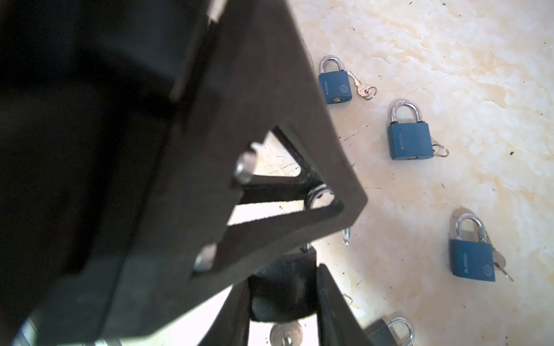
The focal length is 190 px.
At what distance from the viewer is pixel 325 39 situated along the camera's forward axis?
0.892 feet

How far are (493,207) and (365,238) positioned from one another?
0.15m

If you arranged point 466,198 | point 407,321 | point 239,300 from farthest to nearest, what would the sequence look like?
point 466,198, point 407,321, point 239,300

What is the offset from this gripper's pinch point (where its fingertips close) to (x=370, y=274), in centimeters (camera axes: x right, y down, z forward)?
(9.8, 5.6, 11.5)

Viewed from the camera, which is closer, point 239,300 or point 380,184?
point 239,300

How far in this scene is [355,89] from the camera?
255mm

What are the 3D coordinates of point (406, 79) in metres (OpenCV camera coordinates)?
(0.167, -0.112, 0.257)

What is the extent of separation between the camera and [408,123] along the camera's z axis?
0.23 m

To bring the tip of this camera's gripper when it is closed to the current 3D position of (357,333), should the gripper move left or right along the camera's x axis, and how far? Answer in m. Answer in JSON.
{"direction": "right", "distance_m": 0.023}

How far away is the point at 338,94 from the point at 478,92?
18.6 centimetres

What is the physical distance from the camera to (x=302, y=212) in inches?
2.82

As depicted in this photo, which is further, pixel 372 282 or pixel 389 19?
pixel 389 19

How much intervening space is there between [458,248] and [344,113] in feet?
0.60

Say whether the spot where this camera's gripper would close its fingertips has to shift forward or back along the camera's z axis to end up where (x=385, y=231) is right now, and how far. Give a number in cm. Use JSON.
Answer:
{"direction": "forward", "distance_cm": 12.4}

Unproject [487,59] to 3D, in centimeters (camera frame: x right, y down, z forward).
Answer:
(27.9, -13.9, 26.1)

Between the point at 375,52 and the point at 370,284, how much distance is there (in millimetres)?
273

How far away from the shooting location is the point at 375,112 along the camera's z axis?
0.25 meters

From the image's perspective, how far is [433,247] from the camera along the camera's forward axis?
21.4 cm

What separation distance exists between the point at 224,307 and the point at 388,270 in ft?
0.67

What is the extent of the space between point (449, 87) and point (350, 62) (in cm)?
13.1

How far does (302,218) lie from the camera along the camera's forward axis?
69 millimetres

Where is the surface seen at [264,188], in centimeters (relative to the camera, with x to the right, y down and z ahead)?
(-0.8, 0.8, 9.0)

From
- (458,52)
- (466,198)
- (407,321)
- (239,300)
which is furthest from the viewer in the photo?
(458,52)

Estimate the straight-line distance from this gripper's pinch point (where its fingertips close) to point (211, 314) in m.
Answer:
0.16

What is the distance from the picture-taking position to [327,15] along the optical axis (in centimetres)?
28.0

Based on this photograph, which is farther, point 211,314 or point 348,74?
point 348,74

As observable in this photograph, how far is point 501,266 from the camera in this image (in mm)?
207
